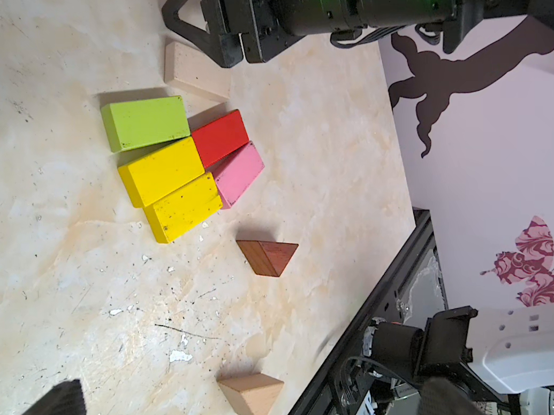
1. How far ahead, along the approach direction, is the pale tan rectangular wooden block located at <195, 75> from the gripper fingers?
The pale tan rectangular wooden block located at <195, 75>: 24.3cm.
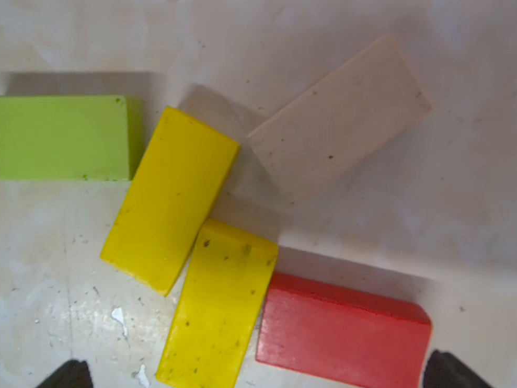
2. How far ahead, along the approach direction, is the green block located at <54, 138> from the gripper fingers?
The green block located at <54, 138>: 6.1cm.
